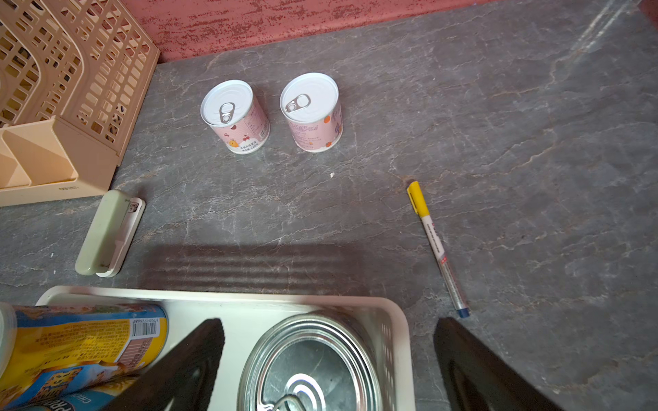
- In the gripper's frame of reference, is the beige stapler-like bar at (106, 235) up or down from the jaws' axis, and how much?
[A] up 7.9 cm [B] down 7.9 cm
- B
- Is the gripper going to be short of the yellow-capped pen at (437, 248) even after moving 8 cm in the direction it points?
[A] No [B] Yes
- B
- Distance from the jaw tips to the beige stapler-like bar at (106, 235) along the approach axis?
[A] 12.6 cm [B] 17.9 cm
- B
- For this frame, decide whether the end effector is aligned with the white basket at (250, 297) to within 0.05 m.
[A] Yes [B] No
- B
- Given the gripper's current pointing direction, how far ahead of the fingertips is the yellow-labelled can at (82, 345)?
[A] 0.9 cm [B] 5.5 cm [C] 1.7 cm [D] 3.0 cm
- B
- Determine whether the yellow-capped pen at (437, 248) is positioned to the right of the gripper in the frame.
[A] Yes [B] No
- A
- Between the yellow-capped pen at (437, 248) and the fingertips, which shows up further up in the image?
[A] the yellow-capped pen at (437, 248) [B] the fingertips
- A
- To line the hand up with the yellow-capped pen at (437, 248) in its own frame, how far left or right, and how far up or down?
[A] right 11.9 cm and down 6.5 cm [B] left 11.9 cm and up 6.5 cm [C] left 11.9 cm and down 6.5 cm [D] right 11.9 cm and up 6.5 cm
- A
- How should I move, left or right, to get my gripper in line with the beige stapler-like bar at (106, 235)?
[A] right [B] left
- B
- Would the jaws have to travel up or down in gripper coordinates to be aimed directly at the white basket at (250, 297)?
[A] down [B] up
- A
